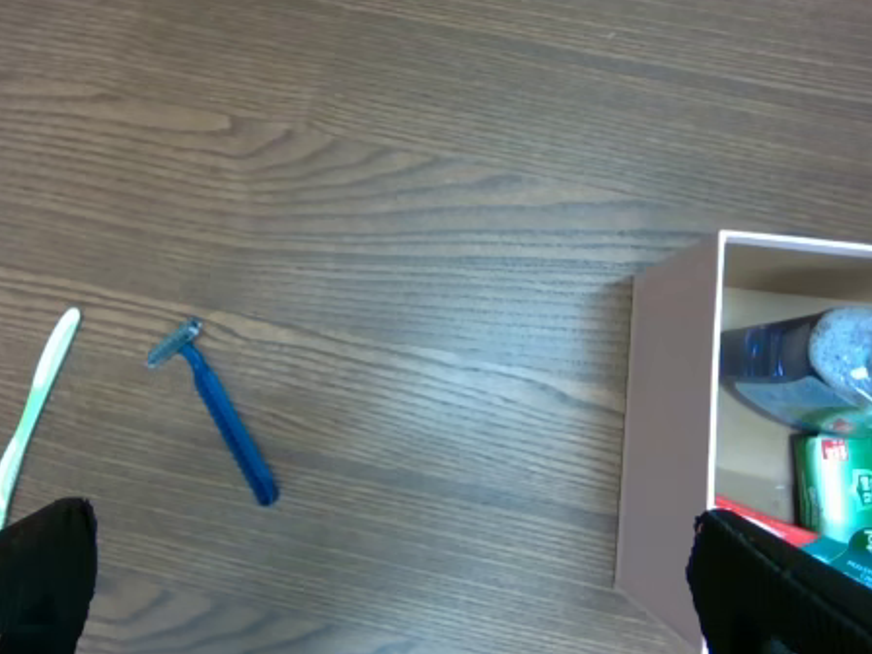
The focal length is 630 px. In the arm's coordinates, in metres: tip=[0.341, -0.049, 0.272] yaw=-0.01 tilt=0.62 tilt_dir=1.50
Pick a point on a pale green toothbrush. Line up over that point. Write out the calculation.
Pale green toothbrush: at (67, 327)
Going straight down, the gripper lands at: (377, 442)
Error right in the image: about -0.184 m
Error up in the image: about 0.065 m
Image right, in the arm's axes = (cos(yaw), sin(yaw)) = (cos(-0.01), sin(-0.01)) = (1.000, -0.010)
Image up, in the arm's axes = (-sin(yaw), cos(yaw)) = (0.010, 1.000)
Move = error right * image right + error up * image up = -0.184 * (1.000, -0.010) + 0.065 * (0.010, 1.000) = (-0.183, 0.067) m
New position = tip + move = (0.341, -0.049) + (-0.183, 0.067) = (0.158, 0.018) m
Distance to move = sqrt((-0.183)^2 + 0.067^2) = 0.195 m
Already lined up (within 0.02 m)? 0.195 >= 0.02, so no
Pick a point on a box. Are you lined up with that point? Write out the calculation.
Box: at (705, 450)
Going straight down, the gripper lands at: (377, 442)
Error right in the image: about 0.139 m
Error up in the image: about 0.002 m
Image right, in the arm's axes = (cos(yaw), sin(yaw)) = (cos(-0.01), sin(-0.01)) = (1.000, -0.010)
Image up, in the arm's axes = (-sin(yaw), cos(yaw)) = (0.010, 1.000)
Move = error right * image right + error up * image up = 0.139 * (1.000, -0.010) + 0.002 * (0.010, 1.000) = (0.139, 0.001) m
New position = tip + move = (0.341, -0.049) + (0.139, 0.001) = (0.480, -0.048) m
Distance to move = sqrt(0.139^2 + 0.001^2) = 0.139 m
Lined up (within 0.02 m)? 0.139 >= 0.02, so no
